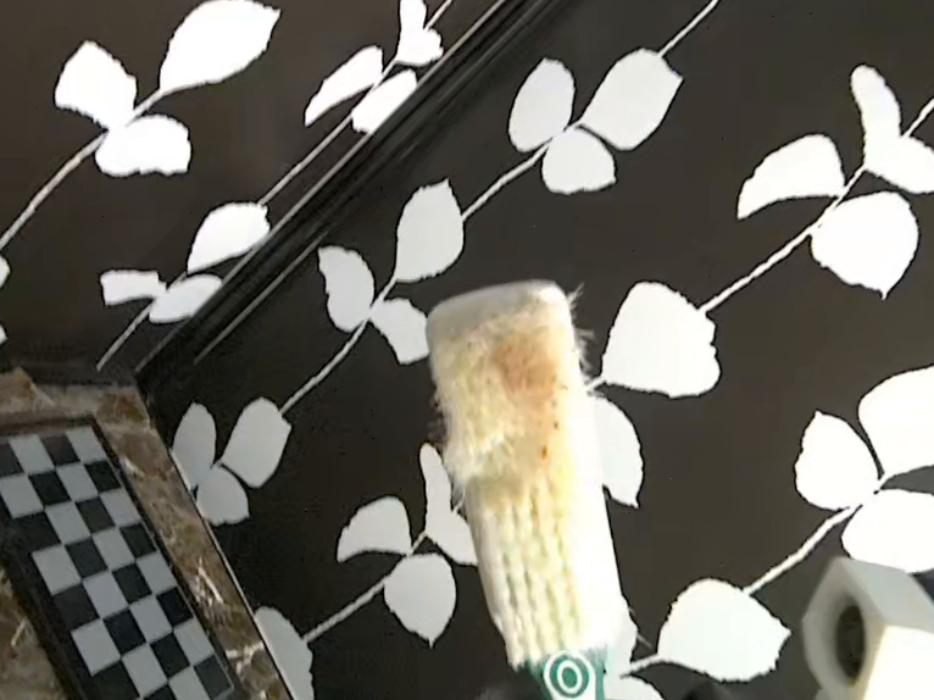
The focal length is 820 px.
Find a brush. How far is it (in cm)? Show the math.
Pixel: (504, 350)
Opposite edges: (474, 535), (605, 511)
Size in the image = √((605 - 474)² + (535 - 511)²) = 133 px
Real size ≈ 3.0 cm
Depth = focal length · real size / size in the image = 820 · 3.0 / 133 = 18.5 cm
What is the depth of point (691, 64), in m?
0.760
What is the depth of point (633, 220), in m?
0.769
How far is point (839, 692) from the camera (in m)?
0.220
